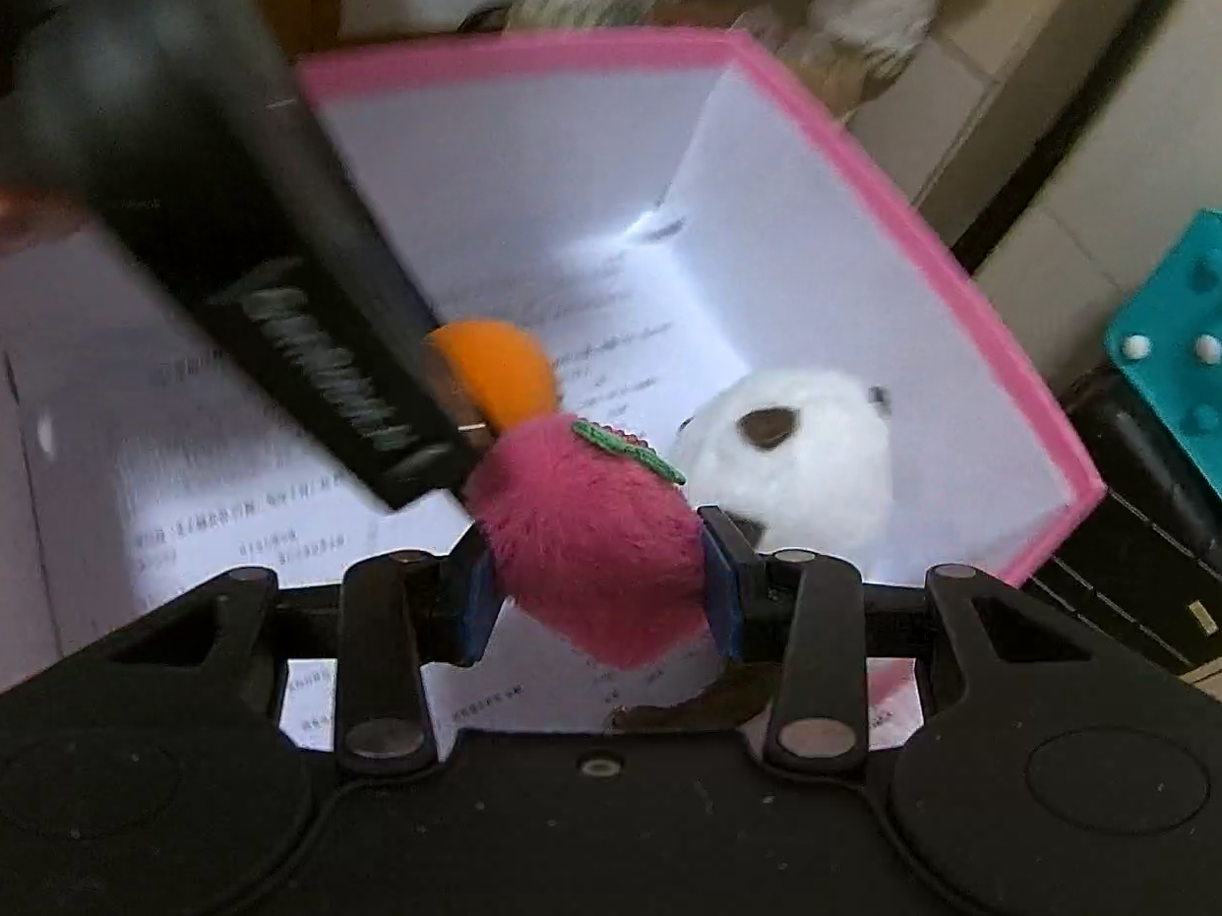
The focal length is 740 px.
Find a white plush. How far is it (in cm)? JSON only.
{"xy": [786, 452], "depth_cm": 19.6}
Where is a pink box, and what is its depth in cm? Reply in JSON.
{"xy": [649, 198], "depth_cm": 30.9}
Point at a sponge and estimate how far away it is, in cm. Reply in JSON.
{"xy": [502, 367], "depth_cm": 17.3}
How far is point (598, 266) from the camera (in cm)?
30.8
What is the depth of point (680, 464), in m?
0.223
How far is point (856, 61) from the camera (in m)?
0.932
